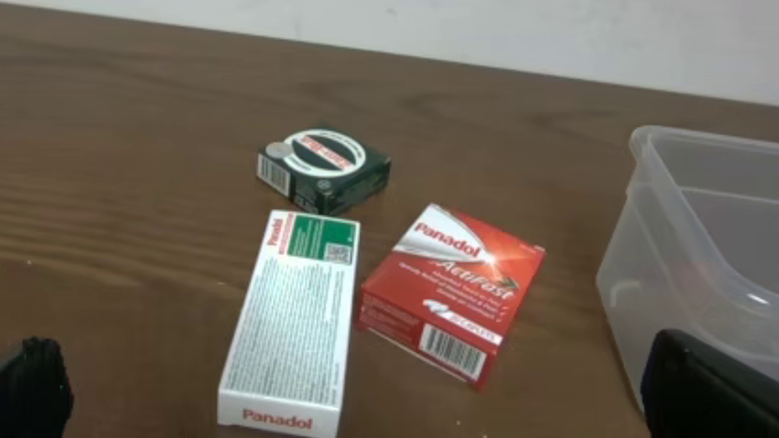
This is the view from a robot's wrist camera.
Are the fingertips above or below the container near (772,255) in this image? below
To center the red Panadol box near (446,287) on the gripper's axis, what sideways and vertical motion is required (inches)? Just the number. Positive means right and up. [2.0, -4.7]
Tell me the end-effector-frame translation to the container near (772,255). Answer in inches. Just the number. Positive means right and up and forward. [9.9, -5.4, 8.7]
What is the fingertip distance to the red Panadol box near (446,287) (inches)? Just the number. 8.5
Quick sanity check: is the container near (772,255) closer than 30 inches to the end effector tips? yes
